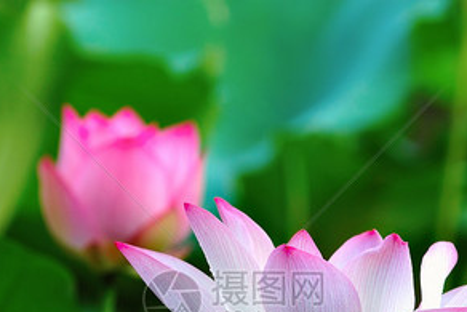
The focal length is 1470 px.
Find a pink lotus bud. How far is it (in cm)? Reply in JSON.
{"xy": [120, 184], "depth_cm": 108.1}
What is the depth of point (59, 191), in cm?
107.2
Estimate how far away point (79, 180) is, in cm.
108.2
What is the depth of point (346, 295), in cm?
71.5
